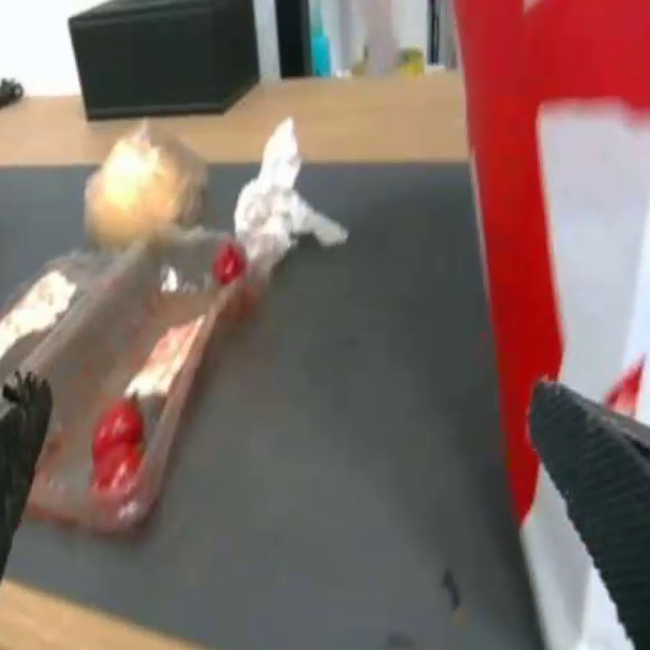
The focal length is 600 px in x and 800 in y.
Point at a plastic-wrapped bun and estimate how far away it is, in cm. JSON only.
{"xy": [148, 187], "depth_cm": 44.4}
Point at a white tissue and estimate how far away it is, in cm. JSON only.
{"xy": [275, 214], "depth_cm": 42.3}
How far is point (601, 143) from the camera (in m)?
0.14
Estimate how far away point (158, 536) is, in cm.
27.0
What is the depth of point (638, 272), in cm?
13.9
